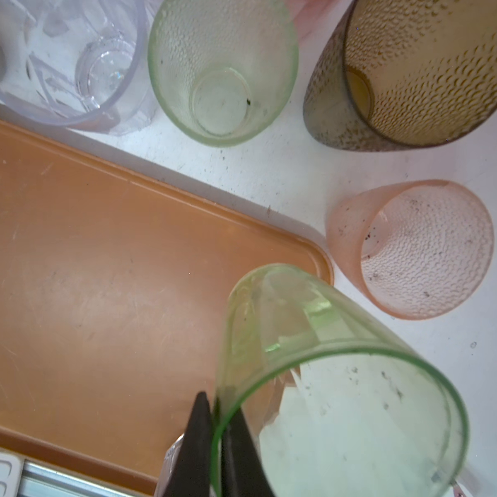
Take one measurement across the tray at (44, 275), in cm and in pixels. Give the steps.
Physical size ≈ 27.1 cm
Edges: (0, 446), (109, 163)
Apparent size = √((109 - 0)² + (446 - 163)²) = 303 px
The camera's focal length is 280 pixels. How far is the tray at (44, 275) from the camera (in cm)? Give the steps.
Distance from the camera = focal length · physical size / apparent size = 280 · 27.1 / 303 = 25.0 cm
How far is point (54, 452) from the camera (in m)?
0.270
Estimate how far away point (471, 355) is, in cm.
24.7
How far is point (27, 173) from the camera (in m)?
0.221
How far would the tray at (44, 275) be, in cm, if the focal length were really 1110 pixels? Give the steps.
Distance from the camera = focal length · physical size / apparent size = 1110 · 27.1 / 303 = 99.3 cm
